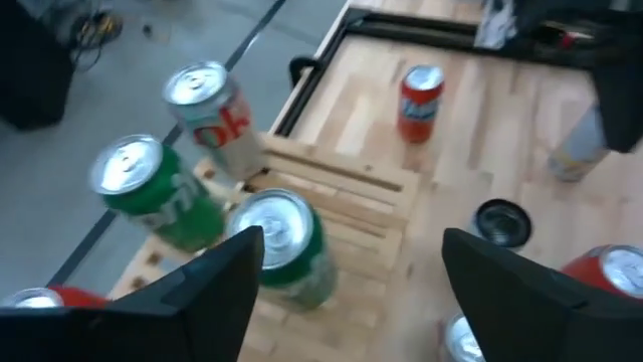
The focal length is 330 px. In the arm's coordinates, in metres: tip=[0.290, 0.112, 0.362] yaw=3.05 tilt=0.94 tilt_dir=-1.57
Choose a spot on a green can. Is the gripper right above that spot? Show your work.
Green can: pixel (286, 246)
Where the gripper would land: (366, 336)
Gap right in the picture ≈ -0.043 m
Gap up in the picture ≈ 0.032 m
Picture right, in the arm's axes = (cos(yaw), sin(yaw)) = (cos(3.05), sin(3.05)) = (-0.996, 0.091)
Picture up, in the arm's axes = (-sin(yaw), cos(yaw)) = (-0.091, -0.996)
Move = gap right × picture right + gap up × picture up = -0.043 × (-0.996, 0.091) + 0.032 × (-0.091, -0.996) = (0.040, -0.036) m
Goal = tip + move = (0.290, 0.112) + (0.040, -0.036) = (0.330, 0.076) m
Length of the move = √(0.040² + (-0.036)²) = 0.054 m
Lined up (within 0.02 m)? 0.054 ≥ 0.02, so no
